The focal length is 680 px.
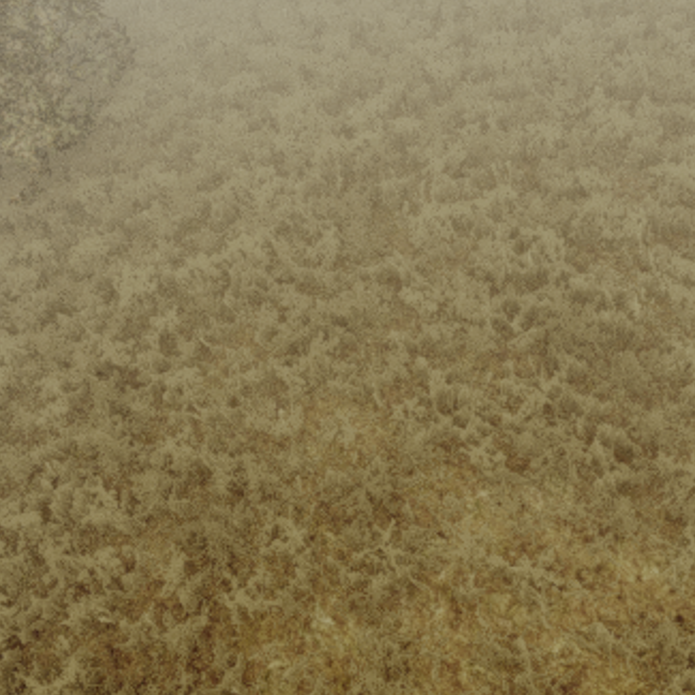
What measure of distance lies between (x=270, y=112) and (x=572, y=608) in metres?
7.97

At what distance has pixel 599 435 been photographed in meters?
7.31

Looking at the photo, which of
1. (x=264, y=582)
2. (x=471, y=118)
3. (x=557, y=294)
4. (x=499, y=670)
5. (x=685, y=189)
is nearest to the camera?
(x=499, y=670)

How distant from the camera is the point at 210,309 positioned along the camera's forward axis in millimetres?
8850

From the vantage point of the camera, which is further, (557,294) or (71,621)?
(557,294)

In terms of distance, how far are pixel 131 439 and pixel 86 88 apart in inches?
286

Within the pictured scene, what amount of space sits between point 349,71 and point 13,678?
926 cm

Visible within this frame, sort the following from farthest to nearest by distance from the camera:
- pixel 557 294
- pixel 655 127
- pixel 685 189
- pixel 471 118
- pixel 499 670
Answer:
pixel 471 118, pixel 655 127, pixel 685 189, pixel 557 294, pixel 499 670

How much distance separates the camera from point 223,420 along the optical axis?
26.6 ft

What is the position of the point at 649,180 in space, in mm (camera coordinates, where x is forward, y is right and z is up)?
(8791, 3585, 2101)

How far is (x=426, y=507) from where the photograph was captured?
288 inches

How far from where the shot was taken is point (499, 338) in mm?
8039

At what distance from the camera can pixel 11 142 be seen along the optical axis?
9.17 m

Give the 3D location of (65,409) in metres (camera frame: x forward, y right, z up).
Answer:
(8.19, -3.47, -0.74)

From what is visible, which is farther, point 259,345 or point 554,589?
point 259,345

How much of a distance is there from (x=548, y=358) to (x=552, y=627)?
2.55 metres

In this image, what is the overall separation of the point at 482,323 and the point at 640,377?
5.26 feet

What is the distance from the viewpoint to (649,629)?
631cm

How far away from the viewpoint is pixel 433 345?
824 centimetres

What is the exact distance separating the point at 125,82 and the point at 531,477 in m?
9.78

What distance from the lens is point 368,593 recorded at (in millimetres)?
6466

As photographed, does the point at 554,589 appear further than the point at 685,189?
No

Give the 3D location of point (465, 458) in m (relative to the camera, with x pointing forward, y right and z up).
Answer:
(7.53, 1.11, -1.04)
